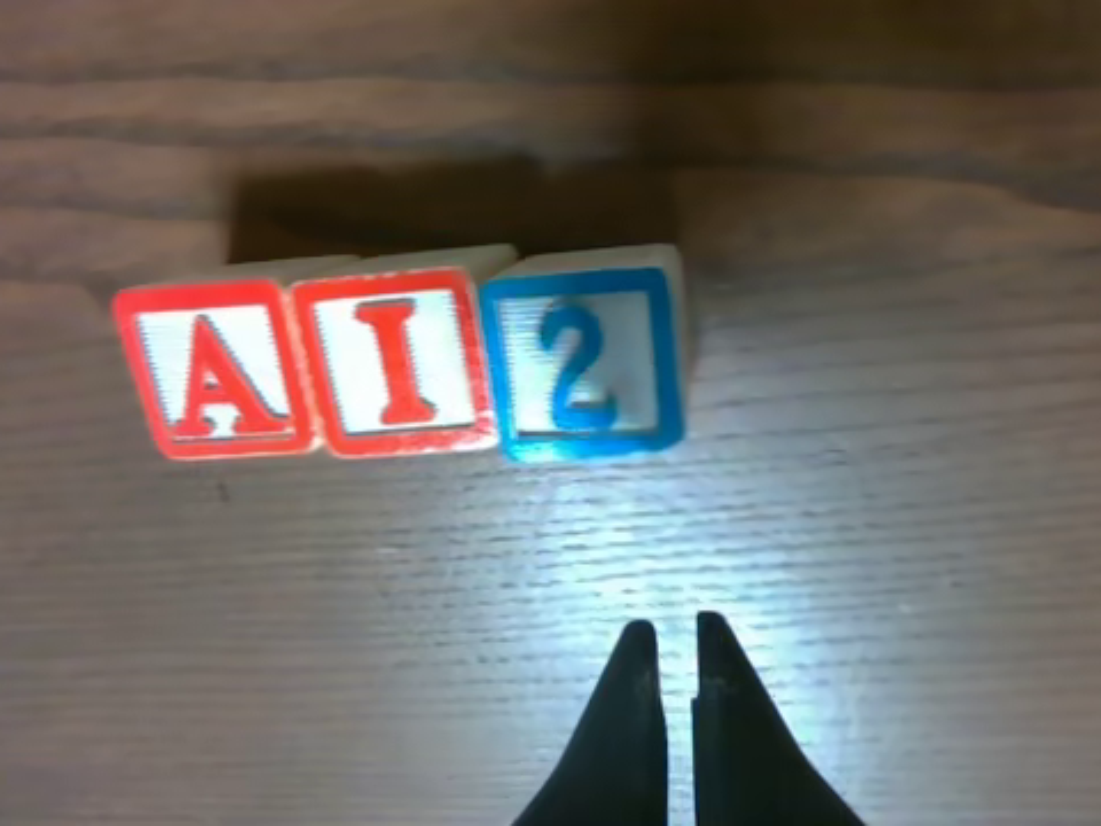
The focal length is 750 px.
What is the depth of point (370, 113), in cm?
13.5
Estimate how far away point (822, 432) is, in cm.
14.8
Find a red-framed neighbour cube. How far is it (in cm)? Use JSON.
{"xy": [207, 333], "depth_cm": 11.8}
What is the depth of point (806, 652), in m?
0.163
